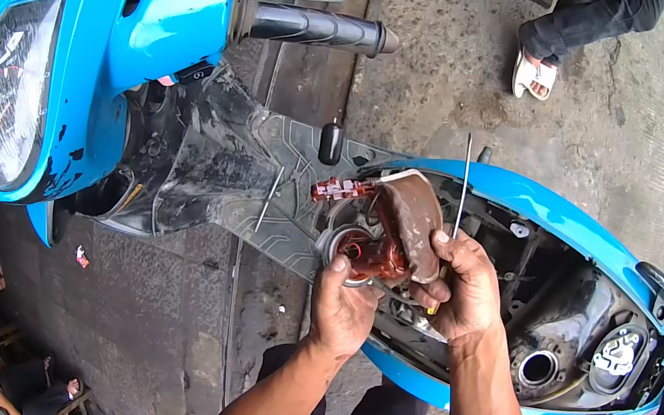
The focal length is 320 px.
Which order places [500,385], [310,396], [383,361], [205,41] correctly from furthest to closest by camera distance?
[383,361] > [310,396] > [500,385] > [205,41]

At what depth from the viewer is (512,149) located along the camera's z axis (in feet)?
3.293

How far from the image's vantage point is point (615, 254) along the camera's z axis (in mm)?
369

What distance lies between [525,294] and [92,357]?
2.046 meters

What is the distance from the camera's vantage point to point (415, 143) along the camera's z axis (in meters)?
1.071

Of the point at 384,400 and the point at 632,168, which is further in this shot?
the point at 632,168

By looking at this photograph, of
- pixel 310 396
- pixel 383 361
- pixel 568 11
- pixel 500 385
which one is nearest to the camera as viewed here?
pixel 500 385

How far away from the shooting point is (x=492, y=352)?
0.269 m

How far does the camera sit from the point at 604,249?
0.376 m

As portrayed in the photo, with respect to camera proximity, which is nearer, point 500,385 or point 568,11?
point 500,385

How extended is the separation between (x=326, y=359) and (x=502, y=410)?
200mm

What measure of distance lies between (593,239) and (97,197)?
0.898 m

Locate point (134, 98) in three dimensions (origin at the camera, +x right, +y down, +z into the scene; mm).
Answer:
(-263, -141, 349)

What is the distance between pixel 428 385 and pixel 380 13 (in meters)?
1.158

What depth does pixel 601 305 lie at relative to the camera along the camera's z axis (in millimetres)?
356

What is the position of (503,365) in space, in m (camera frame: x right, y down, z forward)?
(0.173, 0.164, 0.266)

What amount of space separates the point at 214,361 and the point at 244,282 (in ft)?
1.347

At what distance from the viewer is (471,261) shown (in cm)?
26.8

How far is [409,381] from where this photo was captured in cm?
48.4

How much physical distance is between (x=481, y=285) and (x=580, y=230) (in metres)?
0.294

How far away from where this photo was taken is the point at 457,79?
1017 mm

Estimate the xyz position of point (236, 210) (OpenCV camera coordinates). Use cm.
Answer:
(-27.2, 1.0, 88.8)

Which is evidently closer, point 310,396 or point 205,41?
point 205,41
